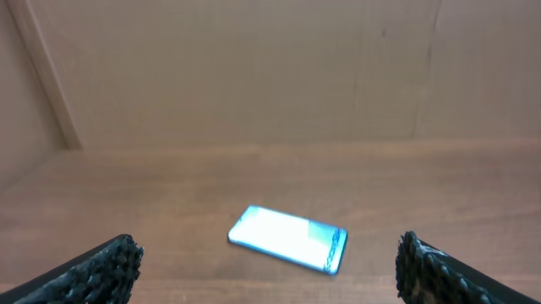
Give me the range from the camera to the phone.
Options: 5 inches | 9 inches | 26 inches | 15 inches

15 inches

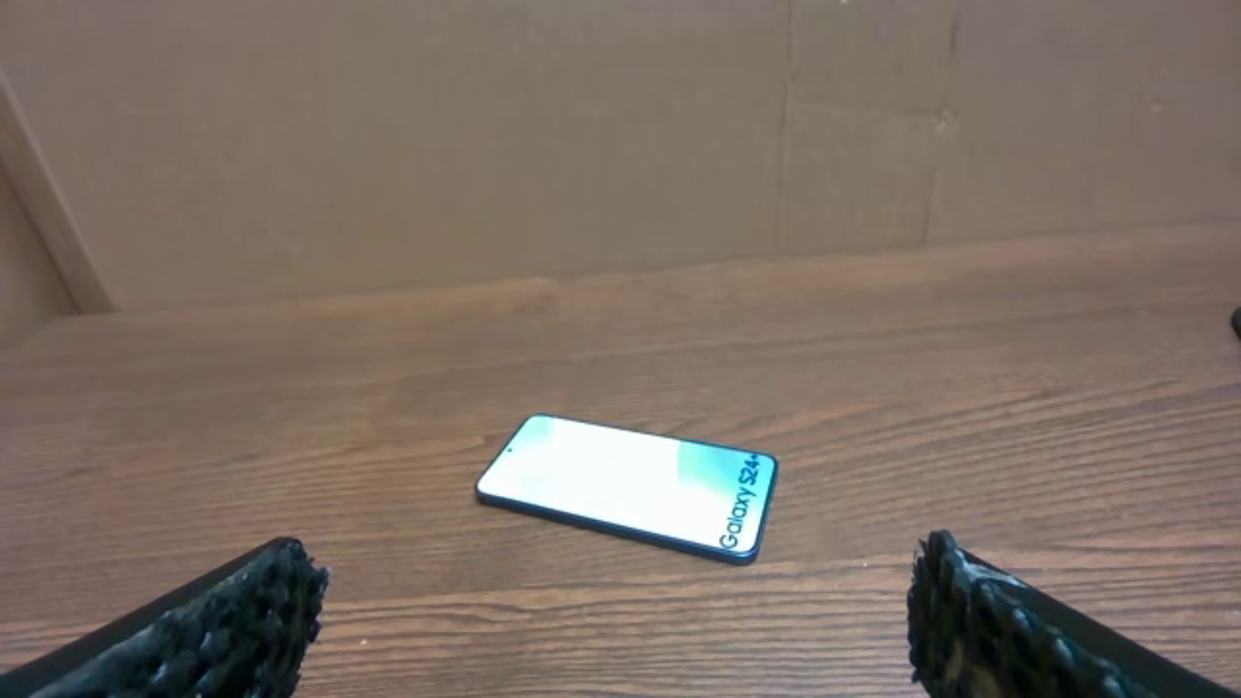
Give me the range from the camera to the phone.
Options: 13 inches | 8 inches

13 inches

